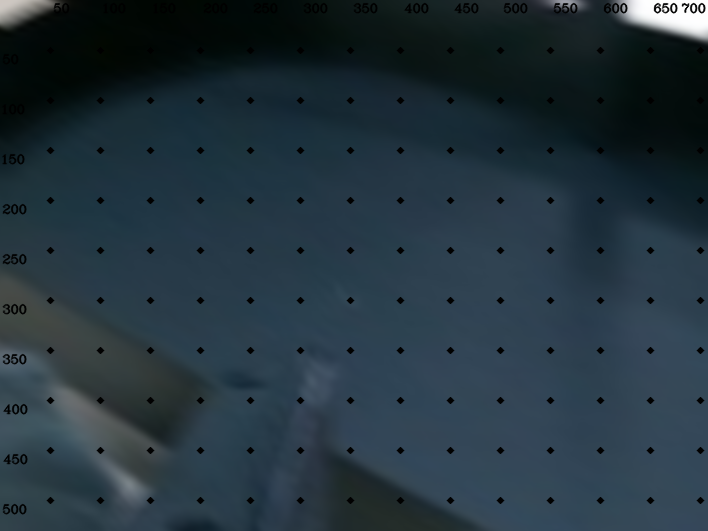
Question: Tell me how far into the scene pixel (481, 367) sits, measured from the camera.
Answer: around 23 centimetres

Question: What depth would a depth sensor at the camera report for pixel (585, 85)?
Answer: around 28 centimetres

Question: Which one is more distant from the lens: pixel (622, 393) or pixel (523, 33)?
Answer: pixel (523, 33)

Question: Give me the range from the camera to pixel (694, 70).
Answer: around 27 centimetres

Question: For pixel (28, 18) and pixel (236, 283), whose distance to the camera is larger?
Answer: pixel (28, 18)

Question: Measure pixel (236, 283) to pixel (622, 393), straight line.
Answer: around 9 centimetres

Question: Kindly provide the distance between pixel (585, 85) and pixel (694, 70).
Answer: around 3 centimetres

